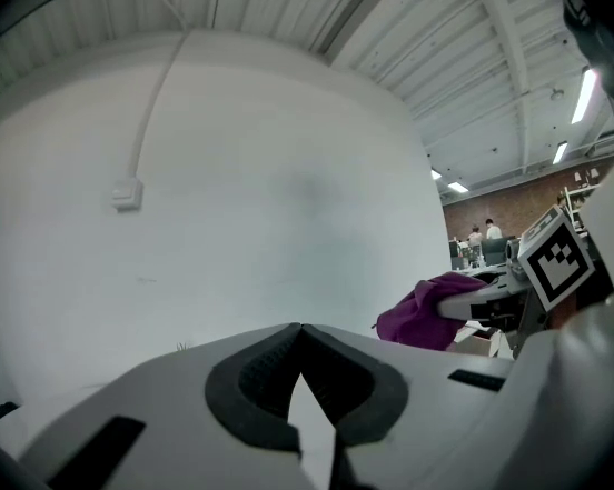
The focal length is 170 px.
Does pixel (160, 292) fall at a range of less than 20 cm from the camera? no
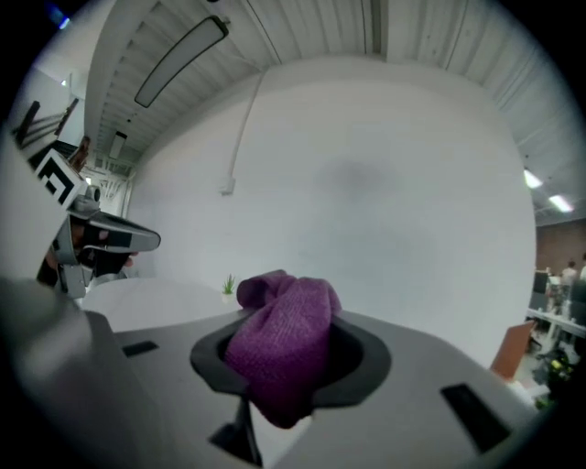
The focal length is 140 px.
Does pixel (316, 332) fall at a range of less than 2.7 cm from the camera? no
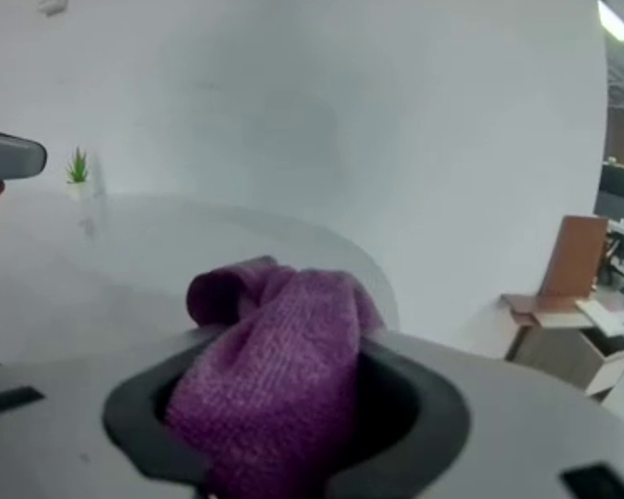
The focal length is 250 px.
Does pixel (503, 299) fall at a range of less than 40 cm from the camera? no
